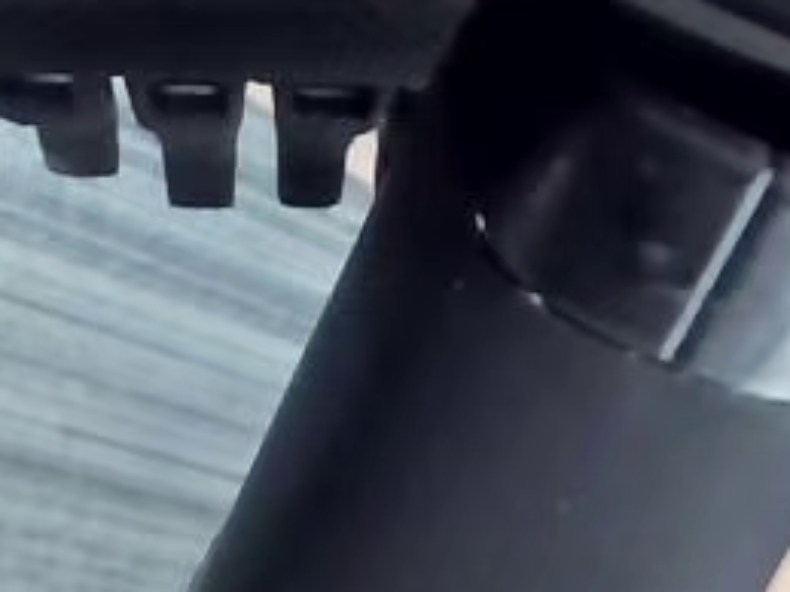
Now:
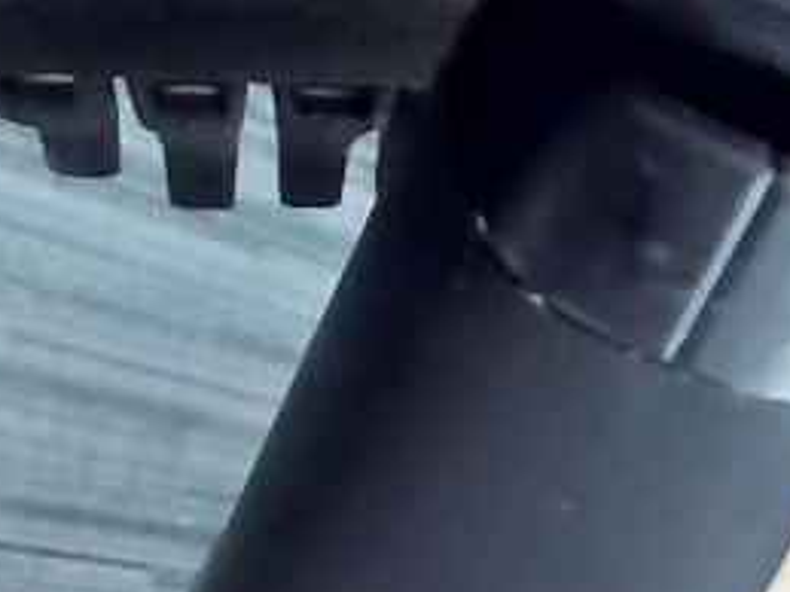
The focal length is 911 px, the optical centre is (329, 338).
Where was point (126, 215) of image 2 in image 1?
[185, 307]
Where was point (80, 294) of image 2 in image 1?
[137, 389]
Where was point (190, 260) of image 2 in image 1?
[249, 356]
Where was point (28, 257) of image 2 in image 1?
[86, 351]
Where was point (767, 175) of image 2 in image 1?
on the gripper
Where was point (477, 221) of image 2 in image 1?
on the gripper
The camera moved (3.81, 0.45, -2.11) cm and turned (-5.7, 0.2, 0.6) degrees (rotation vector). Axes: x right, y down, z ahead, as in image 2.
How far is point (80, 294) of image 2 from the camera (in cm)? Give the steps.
In image 1: (137, 389)
Lens distortion: small
With the camera's turn undone = (137, 389) rotated by (5.7, -0.2, -0.6) degrees = (134, 300)
Disparity in x = 134 - 80 = 54 px
Pixels from centre = 134 - 329 = -195 px
Depth = (focal length * move right - pixels from centre * move ahead) / disparity = (911 * 3.81 - (-195) * (-2.11)) / 54 = (3470.91 - 411.45) / 54 = 3059.46 / 54 = 56.7 cm
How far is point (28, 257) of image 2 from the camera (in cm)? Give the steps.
In image 1: (86, 351)
Lens distortion: small
With the camera's turn undone = (86, 351) rotated by (5.7, -0.2, -0.6) degrees = (81, 263)
Disparity in x = 81 - 28 = 53 px
Pixels from centre = 81 - 329 = -248 px
Depth = (focal length * move right - pixels from centre * move ahead) / disparity = (911 * 3.81 - (-248) * (-2.11)) / 53 = (3470.91 - 523.28) / 53 = 2947.63 / 53 = 55.6 cm
